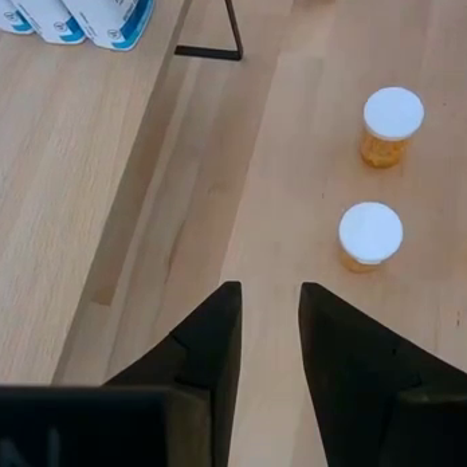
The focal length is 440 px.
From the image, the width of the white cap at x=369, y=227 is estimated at 44 mm.
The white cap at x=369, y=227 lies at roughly 316 mm from the camera.
